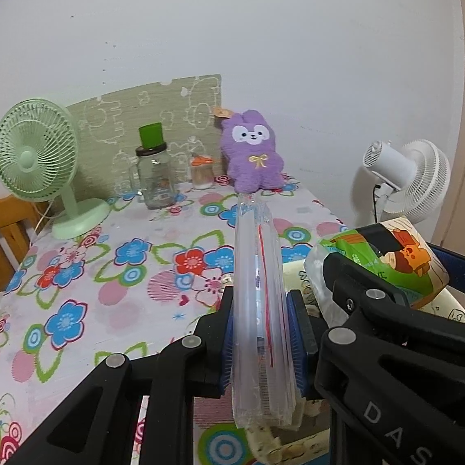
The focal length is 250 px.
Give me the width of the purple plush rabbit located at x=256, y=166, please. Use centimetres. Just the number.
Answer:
11.6
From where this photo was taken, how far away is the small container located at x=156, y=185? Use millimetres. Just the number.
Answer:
502
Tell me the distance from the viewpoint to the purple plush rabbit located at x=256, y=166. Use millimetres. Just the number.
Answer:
555
